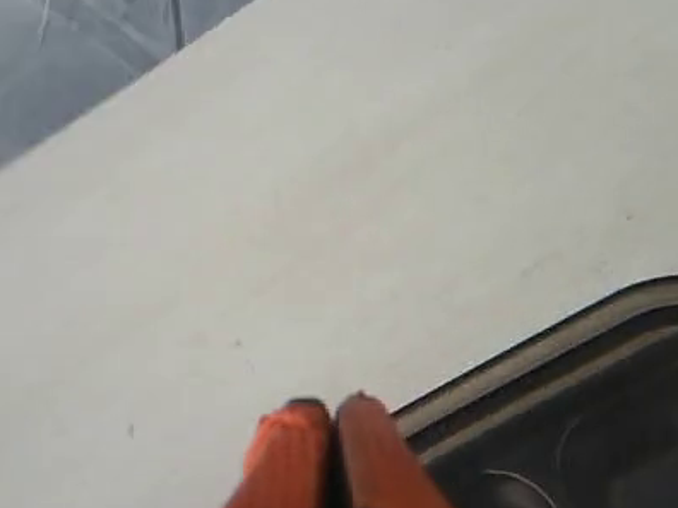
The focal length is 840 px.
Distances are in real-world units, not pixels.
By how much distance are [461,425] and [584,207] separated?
0.137 metres

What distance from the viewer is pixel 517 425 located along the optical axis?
0.274m

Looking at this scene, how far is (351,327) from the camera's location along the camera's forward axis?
0.386 m

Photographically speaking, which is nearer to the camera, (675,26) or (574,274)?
(574,274)

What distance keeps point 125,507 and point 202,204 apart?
163 millimetres

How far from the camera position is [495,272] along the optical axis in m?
0.372

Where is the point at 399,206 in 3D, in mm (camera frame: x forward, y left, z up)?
(410, -30, 23)

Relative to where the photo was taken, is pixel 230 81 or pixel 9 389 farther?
pixel 230 81

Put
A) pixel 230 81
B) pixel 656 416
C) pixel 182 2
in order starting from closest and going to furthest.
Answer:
pixel 656 416 → pixel 230 81 → pixel 182 2

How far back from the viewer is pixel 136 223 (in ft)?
1.553

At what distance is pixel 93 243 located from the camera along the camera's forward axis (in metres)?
0.478

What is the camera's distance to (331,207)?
0.426 m

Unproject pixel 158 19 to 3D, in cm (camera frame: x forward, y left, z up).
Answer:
(60.3, 13.0, 16.9)

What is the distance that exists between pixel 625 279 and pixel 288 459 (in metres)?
0.281

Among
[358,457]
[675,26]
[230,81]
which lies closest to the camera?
[358,457]

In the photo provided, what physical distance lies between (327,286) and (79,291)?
0.494 ft

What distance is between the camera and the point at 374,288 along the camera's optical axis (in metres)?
0.392

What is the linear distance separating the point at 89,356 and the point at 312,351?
12.7 centimetres

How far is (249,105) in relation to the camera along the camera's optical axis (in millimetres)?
486

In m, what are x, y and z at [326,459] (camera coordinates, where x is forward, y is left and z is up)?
(0.097, 0.001, -0.024)

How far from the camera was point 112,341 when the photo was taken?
17.18 inches

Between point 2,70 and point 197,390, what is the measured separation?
1.016 feet

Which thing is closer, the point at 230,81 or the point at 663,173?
the point at 663,173
